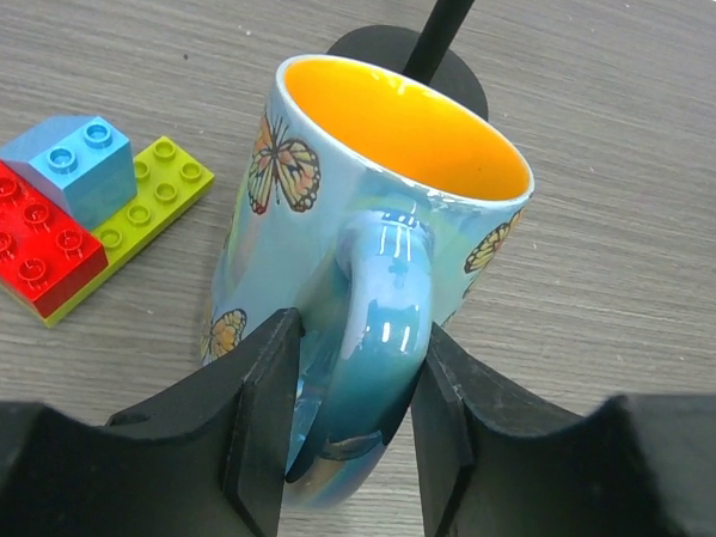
Tell me the distance between the camera and the spot at pixel (264, 206).
Answer: 14.0 centimeters
Tell me the distance between the camera and the spot at pixel (585, 266).
Answer: 31.0 centimeters
Tell me the distance between the camera and the spot at pixel (213, 182).
Answer: 24.7 centimeters
Tell me the distance between the camera and the spot at pixel (456, 263).
Answer: 13.5 centimeters
